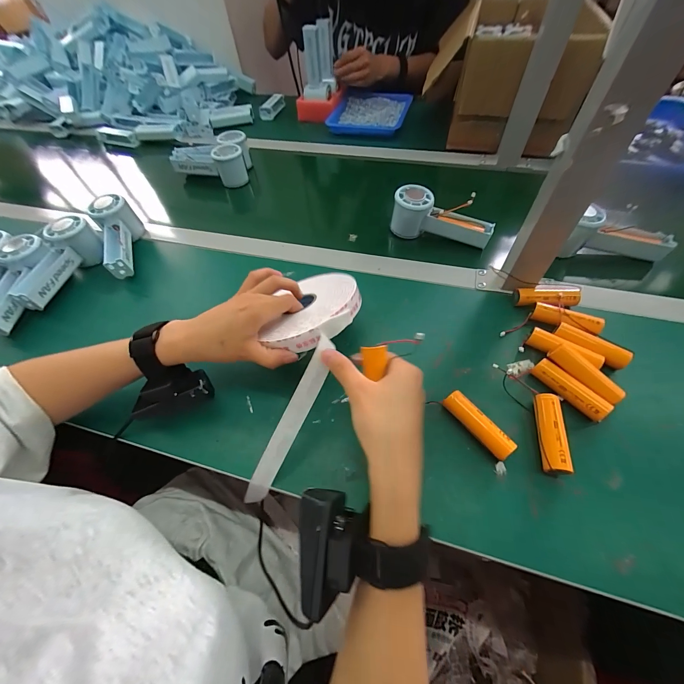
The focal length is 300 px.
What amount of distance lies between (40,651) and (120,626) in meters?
0.04

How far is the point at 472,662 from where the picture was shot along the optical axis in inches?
20.91

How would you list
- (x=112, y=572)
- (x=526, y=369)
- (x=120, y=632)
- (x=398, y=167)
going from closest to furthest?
(x=120, y=632) → (x=112, y=572) → (x=526, y=369) → (x=398, y=167)

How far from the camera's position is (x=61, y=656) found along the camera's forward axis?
0.13m

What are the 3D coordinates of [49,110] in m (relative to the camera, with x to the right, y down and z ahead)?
(-0.762, -0.605, 0.777)

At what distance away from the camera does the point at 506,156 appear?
1.898ft

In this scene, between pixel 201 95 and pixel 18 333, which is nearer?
pixel 18 333

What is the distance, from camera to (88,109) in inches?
30.90

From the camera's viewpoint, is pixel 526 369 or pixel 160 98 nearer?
pixel 526 369

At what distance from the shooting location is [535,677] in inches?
22.40

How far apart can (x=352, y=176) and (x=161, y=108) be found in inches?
21.70

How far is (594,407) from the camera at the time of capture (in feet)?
0.93

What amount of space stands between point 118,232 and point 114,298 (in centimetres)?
11.2

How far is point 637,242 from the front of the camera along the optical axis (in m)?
0.40

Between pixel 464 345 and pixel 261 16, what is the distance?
3.315 ft

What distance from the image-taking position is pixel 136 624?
0.542 ft

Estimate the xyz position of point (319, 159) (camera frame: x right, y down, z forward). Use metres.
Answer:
(-0.066, -0.528, 0.860)

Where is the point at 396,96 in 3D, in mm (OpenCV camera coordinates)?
(141, -635, 769)

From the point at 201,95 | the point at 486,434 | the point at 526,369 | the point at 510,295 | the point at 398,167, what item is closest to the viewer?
the point at 486,434

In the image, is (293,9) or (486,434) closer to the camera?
(486,434)

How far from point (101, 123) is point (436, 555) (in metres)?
1.31

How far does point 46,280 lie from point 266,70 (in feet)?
2.94

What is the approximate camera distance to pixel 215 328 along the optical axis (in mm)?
281
